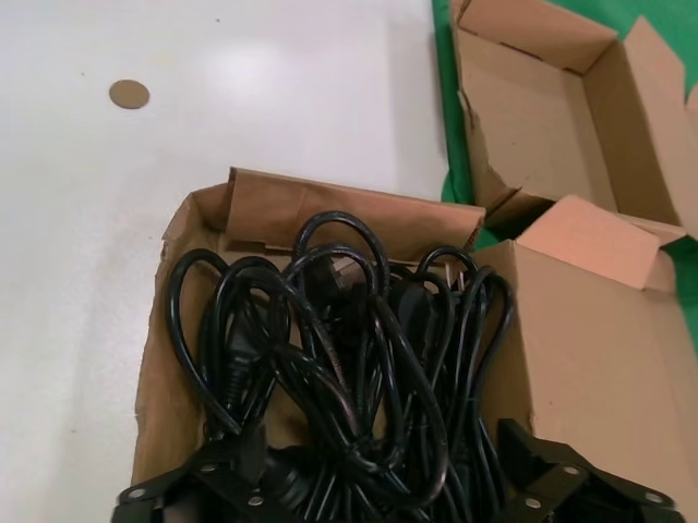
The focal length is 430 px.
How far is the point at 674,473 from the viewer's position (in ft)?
1.053

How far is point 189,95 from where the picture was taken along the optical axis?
1.059ft

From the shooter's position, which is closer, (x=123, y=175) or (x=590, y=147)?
(x=123, y=175)

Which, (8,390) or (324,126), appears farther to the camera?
(324,126)

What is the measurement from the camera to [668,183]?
1.283 ft

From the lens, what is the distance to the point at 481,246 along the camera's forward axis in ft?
1.142

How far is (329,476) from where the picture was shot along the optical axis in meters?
0.209

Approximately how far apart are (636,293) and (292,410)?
324 millimetres

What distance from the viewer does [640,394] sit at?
1.101ft

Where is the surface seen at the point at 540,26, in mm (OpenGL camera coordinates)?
(199, 251, -445)

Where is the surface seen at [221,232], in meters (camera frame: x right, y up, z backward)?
(-0.083, 0.020, -0.276)

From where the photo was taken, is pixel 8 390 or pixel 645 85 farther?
pixel 645 85

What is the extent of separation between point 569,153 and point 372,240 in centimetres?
29.3

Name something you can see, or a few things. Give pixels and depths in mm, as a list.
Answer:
- small brown disc (129, 94): 307 mm
- empty box (544, 98): 454 mm

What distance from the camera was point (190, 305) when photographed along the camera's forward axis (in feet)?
0.794

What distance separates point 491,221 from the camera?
1.132 feet

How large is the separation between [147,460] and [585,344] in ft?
0.984

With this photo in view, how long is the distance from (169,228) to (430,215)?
0.534 feet
